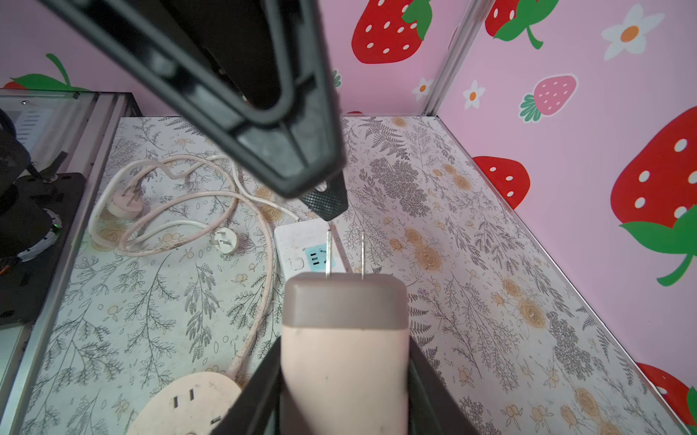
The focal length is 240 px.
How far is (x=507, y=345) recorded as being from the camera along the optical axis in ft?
1.115

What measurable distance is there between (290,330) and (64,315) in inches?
13.68

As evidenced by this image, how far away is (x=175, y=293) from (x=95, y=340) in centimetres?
7.7

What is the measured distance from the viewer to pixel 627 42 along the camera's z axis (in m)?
0.362

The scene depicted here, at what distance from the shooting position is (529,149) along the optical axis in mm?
499

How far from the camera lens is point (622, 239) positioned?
1.265ft

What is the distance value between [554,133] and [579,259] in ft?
0.722

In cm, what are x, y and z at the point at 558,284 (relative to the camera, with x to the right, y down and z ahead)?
(37.1, 11.8, 42.1)

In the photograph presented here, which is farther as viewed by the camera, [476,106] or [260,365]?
[476,106]

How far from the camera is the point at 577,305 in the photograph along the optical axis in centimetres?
40.3

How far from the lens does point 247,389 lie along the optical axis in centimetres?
6.7

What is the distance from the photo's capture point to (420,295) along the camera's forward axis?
358 mm

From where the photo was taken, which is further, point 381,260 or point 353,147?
point 353,147

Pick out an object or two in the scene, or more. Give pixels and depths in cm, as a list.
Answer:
- pink plug (126,204): 32.3 cm

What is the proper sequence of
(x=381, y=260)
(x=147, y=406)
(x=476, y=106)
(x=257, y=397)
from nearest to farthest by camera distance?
(x=257, y=397), (x=147, y=406), (x=381, y=260), (x=476, y=106)

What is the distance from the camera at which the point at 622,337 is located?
394mm

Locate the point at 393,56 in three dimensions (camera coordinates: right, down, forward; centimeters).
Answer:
(11.8, -35.1, 58.8)

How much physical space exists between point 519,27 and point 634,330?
0.545m
